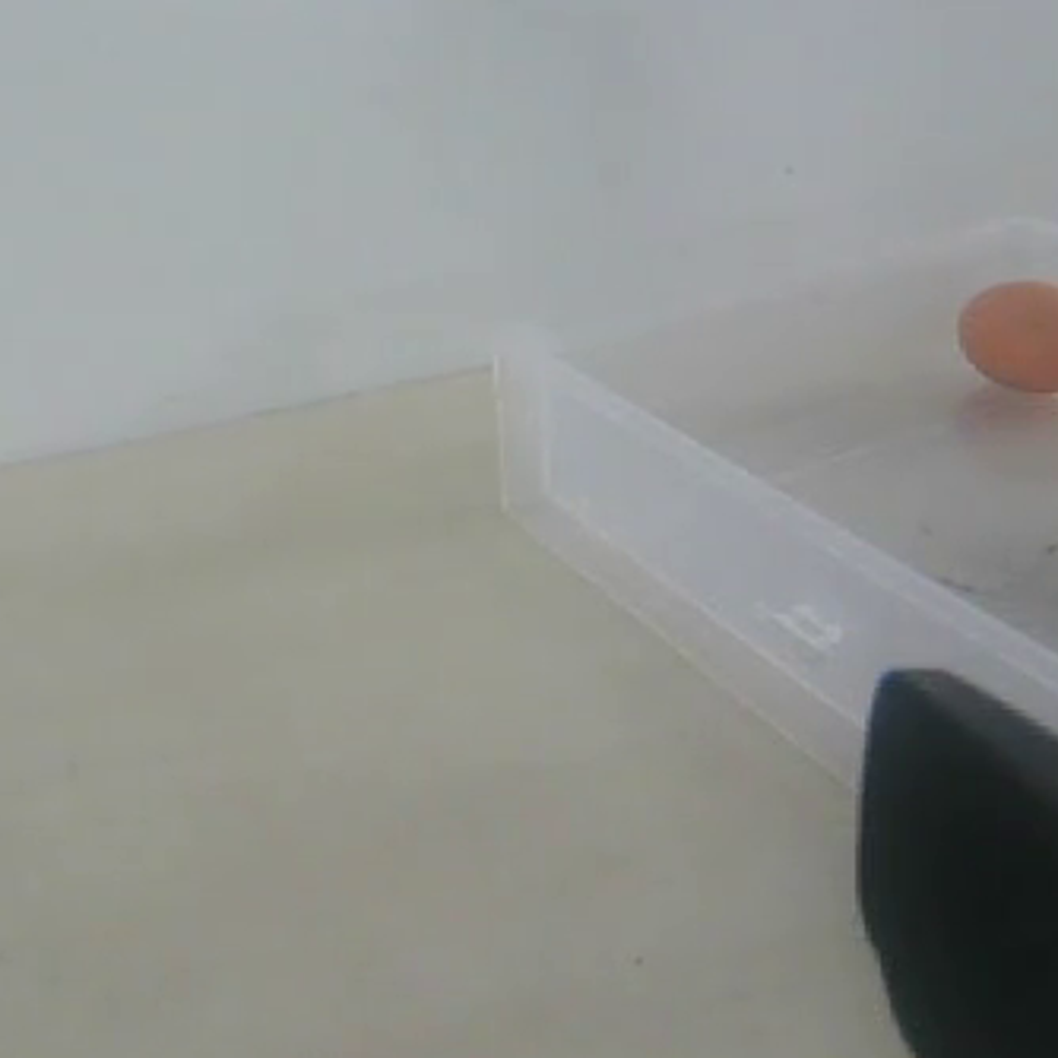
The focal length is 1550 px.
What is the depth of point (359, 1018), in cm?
37.4
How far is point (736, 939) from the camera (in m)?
0.384
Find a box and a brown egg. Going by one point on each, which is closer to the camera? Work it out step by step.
Box: at (698, 451), depth: about 46.4 cm
Brown egg: at (1031, 334), depth: about 58.4 cm
Depths: 46.4 < 58.4
Closer: box
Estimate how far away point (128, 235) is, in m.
0.634
